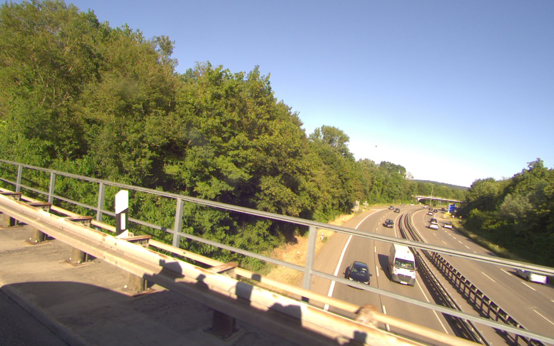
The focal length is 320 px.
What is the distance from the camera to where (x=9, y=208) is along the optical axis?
16.8 feet

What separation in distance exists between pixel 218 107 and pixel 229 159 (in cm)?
310

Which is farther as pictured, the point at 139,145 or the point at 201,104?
the point at 201,104

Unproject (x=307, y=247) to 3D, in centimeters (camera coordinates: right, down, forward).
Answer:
(362, 868, 3828)

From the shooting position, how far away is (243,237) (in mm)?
25737

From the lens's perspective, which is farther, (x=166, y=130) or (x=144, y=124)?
(x=144, y=124)

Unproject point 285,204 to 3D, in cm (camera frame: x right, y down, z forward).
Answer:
(69, 249, 2619)

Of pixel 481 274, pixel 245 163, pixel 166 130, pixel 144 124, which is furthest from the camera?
pixel 481 274

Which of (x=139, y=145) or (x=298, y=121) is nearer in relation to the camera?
(x=139, y=145)

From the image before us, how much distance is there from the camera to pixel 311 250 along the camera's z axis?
3669 cm

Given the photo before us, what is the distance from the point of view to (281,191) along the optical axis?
24632 mm

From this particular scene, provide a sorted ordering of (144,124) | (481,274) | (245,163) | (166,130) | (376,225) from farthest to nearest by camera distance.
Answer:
(376,225) > (481,274) > (245,163) > (144,124) > (166,130)

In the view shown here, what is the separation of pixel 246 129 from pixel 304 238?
2152 cm

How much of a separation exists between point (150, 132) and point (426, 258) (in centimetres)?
3745

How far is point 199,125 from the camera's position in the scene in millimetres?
18024

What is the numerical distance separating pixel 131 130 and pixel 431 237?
61295 millimetres

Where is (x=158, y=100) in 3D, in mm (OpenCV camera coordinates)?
(-6750, -3990, 18035)

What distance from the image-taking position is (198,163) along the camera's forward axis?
57.6 feet

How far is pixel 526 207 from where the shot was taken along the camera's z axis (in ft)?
185

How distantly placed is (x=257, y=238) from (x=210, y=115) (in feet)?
39.1

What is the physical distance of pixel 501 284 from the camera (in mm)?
32837

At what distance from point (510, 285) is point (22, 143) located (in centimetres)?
4266

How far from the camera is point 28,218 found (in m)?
4.63
